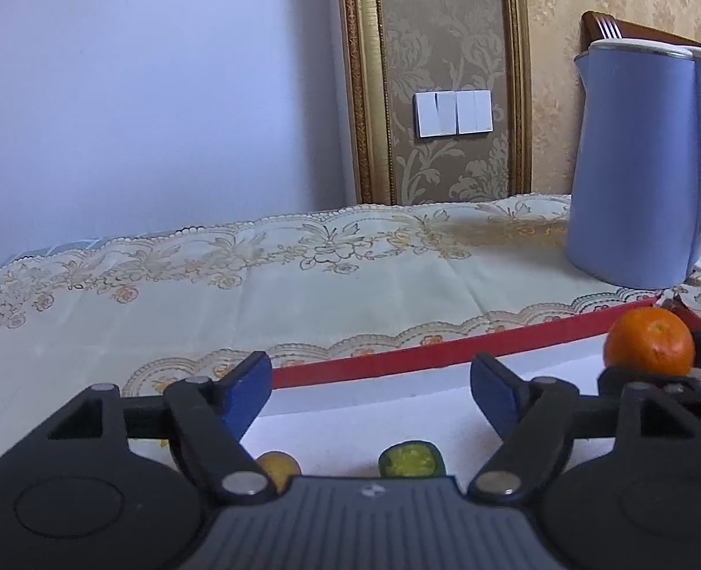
less depth (point (205, 72) vs point (506, 227))	Point (506, 227)
closer one (point (685, 125), point (543, 273))	Point (685, 125)
point (403, 61) vs point (177, 331) closest	Point (177, 331)
